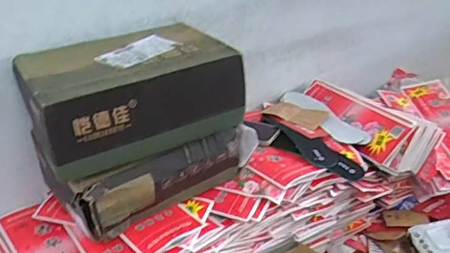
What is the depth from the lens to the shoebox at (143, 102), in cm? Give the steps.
Edge pixels: (32, 121), (243, 69)
True size across the line of sight ≈ 35.5 cm
Size in the image = √((243 − 32)² + (121 − 69)²) = 217 px
Focal length ≈ 460 px
Distance = focal length × true size ÷ size in the image = 460 × 35.5 ÷ 217 = 75.3 cm
